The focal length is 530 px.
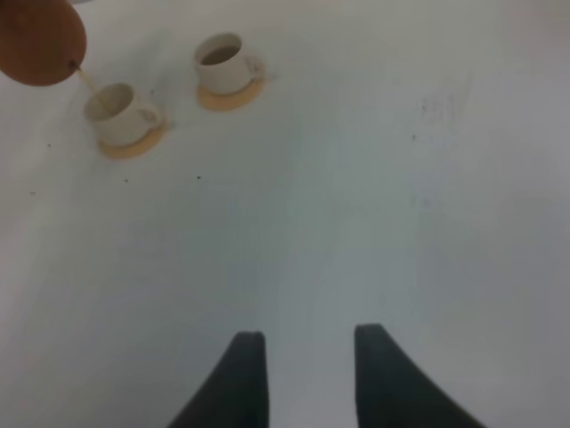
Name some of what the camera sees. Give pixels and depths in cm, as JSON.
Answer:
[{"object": "counter", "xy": [401, 222], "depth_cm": 32.0}]

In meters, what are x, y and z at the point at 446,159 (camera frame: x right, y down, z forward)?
(0.104, -0.037, 0.342)

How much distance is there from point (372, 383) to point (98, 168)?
38.2 centimetres

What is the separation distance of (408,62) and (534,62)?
87 millimetres

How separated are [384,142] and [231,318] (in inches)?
6.22

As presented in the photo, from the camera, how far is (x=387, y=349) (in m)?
0.104

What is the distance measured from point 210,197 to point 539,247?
210mm

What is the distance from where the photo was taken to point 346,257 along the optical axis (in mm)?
315

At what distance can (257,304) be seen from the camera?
31.1 centimetres

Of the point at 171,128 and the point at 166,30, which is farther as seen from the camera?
the point at 166,30

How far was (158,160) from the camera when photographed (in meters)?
0.420

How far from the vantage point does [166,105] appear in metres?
0.464

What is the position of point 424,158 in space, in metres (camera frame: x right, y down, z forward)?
(0.091, -0.038, 0.348)

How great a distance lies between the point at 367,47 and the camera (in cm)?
43.7

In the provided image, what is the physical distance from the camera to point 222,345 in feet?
0.987

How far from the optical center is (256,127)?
412 millimetres

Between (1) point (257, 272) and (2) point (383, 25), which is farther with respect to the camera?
(2) point (383, 25)

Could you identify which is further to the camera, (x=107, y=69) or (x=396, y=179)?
(x=107, y=69)
